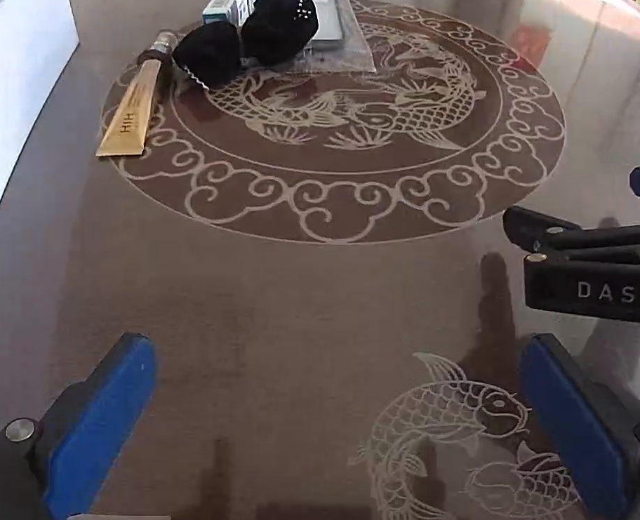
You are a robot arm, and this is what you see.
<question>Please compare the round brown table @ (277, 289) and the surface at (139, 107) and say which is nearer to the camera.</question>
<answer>The round brown table @ (277, 289)</answer>
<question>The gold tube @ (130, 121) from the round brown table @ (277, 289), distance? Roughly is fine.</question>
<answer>6 in</answer>
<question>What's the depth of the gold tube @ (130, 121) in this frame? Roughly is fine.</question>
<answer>10 in</answer>
